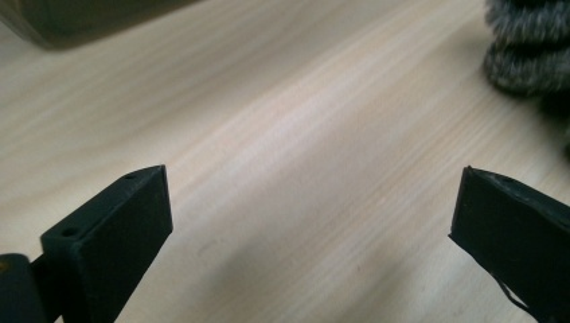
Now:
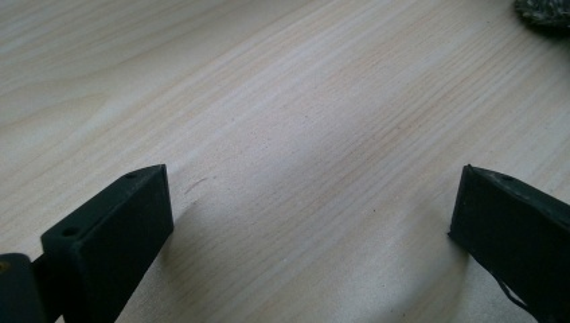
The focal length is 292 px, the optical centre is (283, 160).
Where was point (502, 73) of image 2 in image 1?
[472, 133]
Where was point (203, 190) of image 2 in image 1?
[213, 252]
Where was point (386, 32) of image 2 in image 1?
[370, 96]
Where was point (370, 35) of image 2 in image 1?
[356, 99]
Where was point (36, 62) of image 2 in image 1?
[63, 132]
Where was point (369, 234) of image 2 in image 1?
[354, 290]
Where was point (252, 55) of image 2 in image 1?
[251, 121]
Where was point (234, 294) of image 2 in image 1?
out of view
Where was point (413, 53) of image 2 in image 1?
[394, 115]
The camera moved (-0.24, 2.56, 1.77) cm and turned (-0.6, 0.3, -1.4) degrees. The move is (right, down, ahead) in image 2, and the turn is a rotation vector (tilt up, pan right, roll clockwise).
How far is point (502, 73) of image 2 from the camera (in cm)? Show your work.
Match in image 1: (472, 133)
Lens distortion: small
Without the rotation = (472, 133) rotated by (0.6, -0.3, 1.4) degrees = (471, 135)
Parallax in y = 135 − 73 = 62 px
Pixels from centre = 135 − 160 = -25 px
Depth = (focal length × move down − pixels from centre × move ahead) ÷ parallax = (292 × 2.56 − (-25) × 1.77) ÷ 62 = (747.52 − (-44.25)) ÷ 62 = 791.77 ÷ 62 = 12.8 cm
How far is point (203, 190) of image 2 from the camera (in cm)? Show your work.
Match in image 1: (213, 252)
Lens distortion: small
Without the rotation = (213, 252) rotated by (0.6, -0.3, 1.4) degrees = (209, 247)
Parallax in y = 247 − 190 = 57 px
Pixels from centre = 247 − 160 = 87 px
Depth = (focal length × move down − pixels from centre × move ahead) ÷ parallax = (292 × 2.56 − 87 × 1.77) ÷ 57 = (747.52 − 153.99) ÷ 57 = 593.53 ÷ 57 = 10.4 cm
